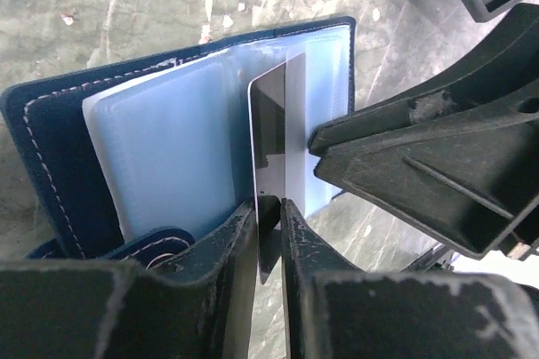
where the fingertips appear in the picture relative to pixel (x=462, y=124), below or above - Below
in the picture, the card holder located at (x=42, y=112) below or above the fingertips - Above
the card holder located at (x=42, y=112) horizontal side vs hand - Left
